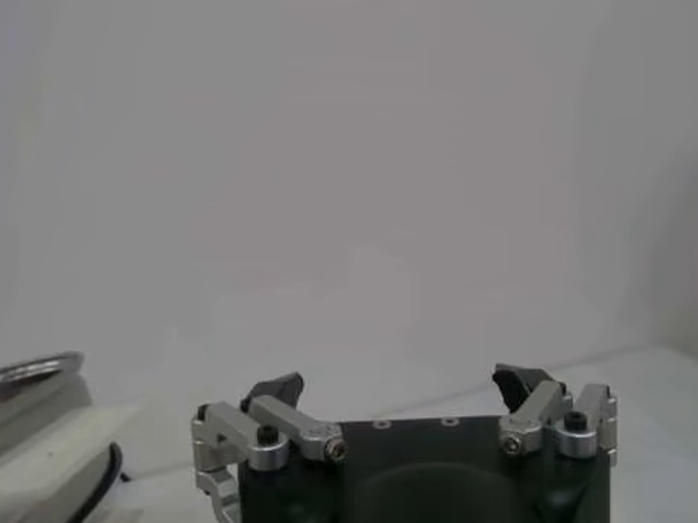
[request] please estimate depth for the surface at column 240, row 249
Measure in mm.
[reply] approx. 590 millimetres
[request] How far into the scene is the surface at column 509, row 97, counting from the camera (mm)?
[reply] approx. 532 millimetres
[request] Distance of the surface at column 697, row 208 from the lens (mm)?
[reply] approx. 538 millimetres
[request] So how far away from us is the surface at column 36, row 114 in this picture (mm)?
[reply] approx. 590 millimetres
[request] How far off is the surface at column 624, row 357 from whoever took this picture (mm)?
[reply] approx. 562 millimetres
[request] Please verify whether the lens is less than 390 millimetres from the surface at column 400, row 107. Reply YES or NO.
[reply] NO
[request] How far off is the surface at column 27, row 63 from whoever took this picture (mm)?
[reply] approx. 587 millimetres
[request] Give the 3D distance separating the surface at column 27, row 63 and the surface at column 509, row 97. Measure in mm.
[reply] approx. 577 millimetres
